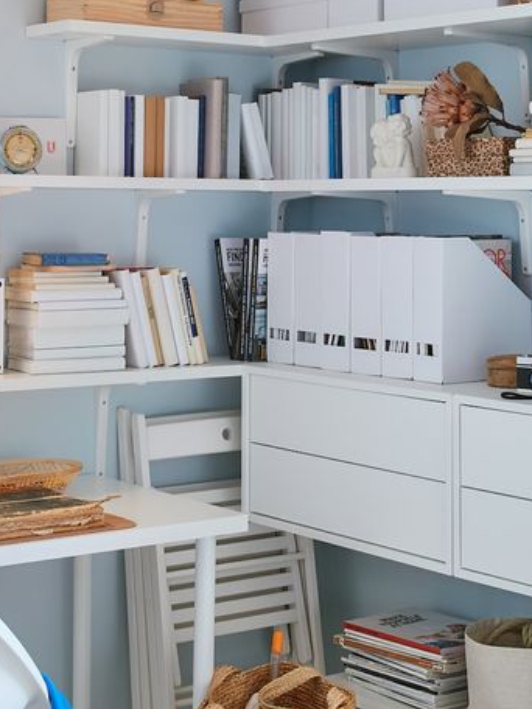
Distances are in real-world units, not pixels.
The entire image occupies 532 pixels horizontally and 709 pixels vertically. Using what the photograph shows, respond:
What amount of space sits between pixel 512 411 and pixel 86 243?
1.20m

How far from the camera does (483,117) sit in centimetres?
337

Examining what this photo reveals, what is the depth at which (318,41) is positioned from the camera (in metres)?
3.69

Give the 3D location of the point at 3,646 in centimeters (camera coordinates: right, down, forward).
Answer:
(-39, 44, 239)

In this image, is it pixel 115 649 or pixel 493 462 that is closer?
pixel 493 462

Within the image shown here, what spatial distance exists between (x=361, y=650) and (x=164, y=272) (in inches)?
38.8

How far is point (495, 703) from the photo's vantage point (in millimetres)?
3191

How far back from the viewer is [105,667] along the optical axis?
12.8 feet

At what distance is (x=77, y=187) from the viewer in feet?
11.6

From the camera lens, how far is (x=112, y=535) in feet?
10.2

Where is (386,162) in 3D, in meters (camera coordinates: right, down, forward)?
(0.27, -0.42, 3.54)

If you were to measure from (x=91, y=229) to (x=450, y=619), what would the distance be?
125cm

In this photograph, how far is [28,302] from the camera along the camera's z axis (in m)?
3.50

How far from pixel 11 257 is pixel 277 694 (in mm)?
1170

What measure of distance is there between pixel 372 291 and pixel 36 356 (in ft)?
2.46

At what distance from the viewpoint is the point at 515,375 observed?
325 centimetres

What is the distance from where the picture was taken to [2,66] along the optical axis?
11.9 feet

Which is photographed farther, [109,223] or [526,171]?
[109,223]

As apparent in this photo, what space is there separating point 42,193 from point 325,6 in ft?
2.58

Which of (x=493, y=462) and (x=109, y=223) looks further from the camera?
(x=109, y=223)

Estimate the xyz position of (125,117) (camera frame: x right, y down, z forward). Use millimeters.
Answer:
(-322, -542, 3676)
